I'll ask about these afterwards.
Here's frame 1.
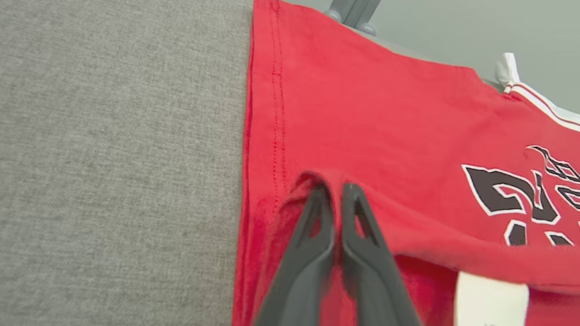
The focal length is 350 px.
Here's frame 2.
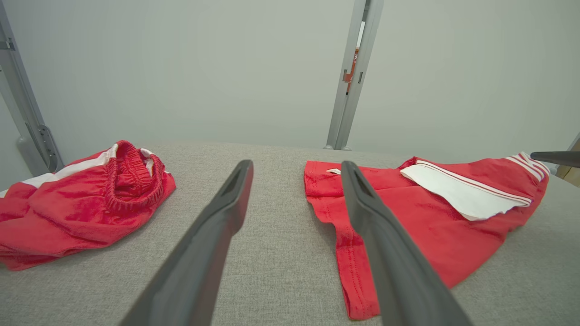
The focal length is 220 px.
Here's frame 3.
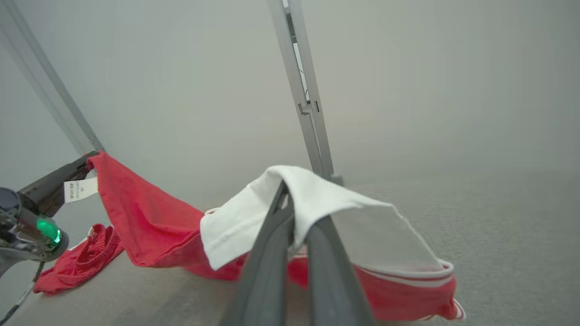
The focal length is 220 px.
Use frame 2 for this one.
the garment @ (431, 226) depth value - 273 mm
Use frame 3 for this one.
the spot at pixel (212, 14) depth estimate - 640 mm
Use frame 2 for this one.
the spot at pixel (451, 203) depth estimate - 299 mm
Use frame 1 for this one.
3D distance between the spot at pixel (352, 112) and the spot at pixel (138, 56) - 122 mm
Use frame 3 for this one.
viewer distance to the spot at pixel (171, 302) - 327 mm
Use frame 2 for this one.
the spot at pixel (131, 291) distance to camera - 188 mm
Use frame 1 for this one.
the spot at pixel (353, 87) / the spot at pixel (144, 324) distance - 183 mm
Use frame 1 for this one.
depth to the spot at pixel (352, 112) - 218 mm
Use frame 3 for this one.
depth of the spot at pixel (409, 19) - 523 mm
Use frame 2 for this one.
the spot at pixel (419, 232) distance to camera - 267 mm
